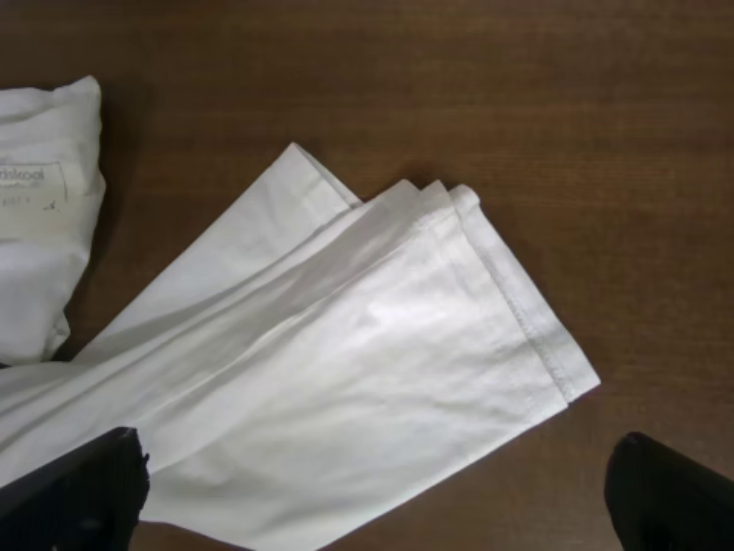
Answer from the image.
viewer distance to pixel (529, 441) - 0.266m
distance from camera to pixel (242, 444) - 0.285m
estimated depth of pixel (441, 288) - 0.277m
